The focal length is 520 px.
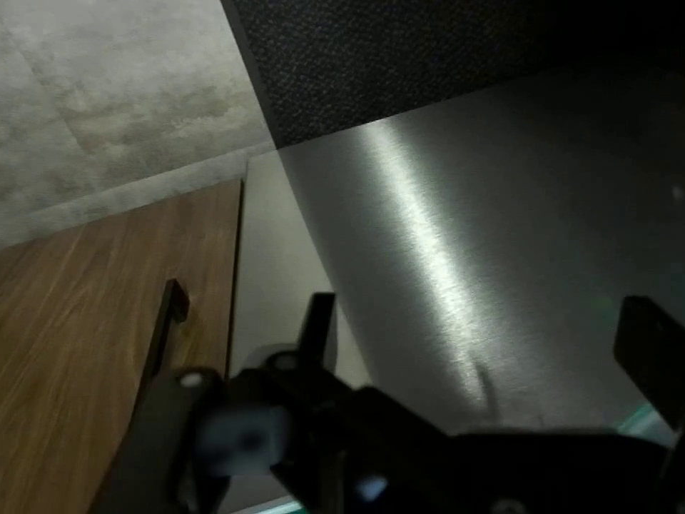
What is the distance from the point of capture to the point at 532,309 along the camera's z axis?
0.387 meters

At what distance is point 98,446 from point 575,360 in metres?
0.369

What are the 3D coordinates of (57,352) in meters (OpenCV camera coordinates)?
(-0.291, 0.098, 0.556)

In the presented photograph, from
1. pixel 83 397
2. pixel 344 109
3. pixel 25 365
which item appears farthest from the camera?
pixel 344 109

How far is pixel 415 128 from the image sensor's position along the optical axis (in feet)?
2.428

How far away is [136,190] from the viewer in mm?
900

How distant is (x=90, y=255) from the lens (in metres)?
0.726

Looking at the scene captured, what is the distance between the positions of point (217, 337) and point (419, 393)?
0.749 ft

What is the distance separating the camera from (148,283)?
0.620m

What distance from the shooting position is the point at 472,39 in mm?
824

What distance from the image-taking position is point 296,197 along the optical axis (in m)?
0.658

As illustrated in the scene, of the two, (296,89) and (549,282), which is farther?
(296,89)

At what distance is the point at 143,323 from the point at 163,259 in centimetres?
12.3

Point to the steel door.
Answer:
(524, 235)

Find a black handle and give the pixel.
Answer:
(164, 328)

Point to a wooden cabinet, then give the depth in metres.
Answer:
(95,322), 0.582 metres

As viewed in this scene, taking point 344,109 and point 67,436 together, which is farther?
point 344,109

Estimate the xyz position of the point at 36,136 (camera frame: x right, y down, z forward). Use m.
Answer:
(-0.468, -0.185, 0.838)

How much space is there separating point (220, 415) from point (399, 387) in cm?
26.8

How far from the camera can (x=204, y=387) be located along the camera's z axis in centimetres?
10.6
